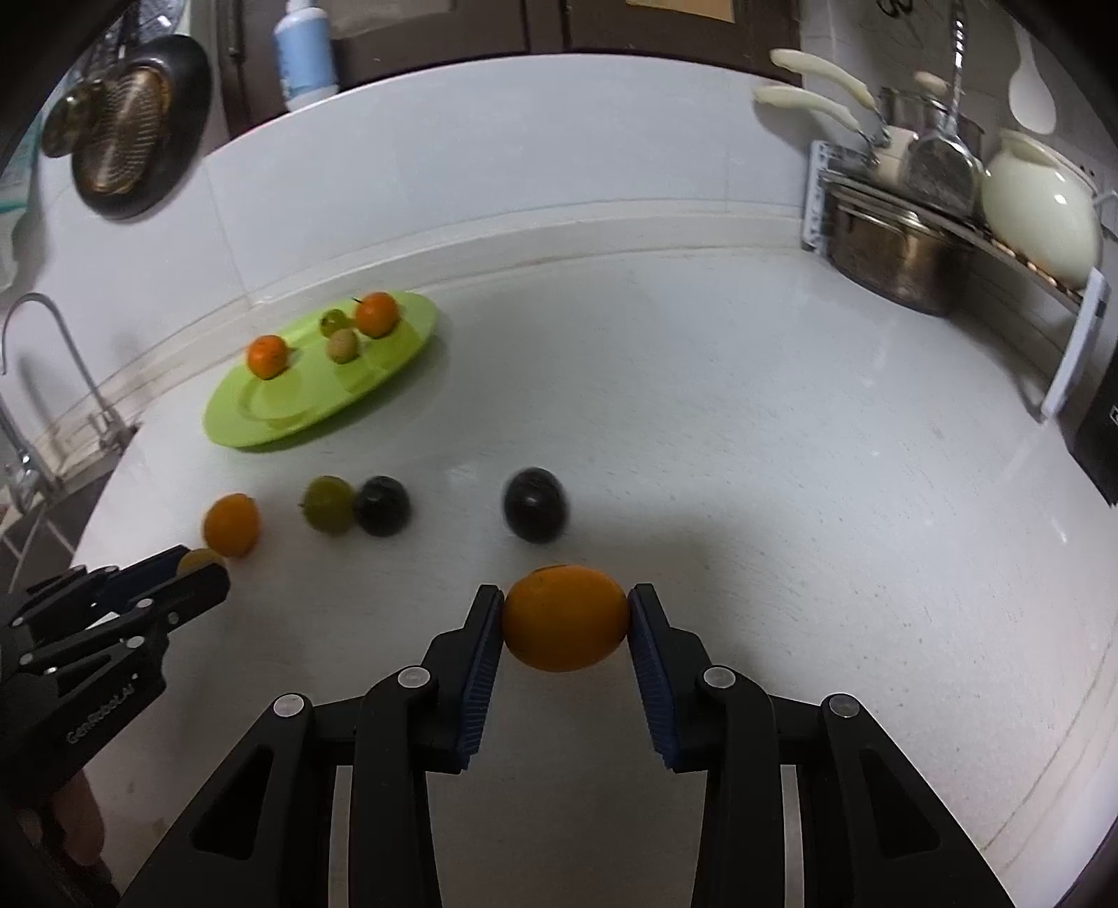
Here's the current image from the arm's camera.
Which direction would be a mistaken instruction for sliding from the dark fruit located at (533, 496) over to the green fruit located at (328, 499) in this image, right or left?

right

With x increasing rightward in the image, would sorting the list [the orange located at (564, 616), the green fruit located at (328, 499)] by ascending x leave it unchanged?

no

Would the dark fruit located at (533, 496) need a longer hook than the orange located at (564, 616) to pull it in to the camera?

yes

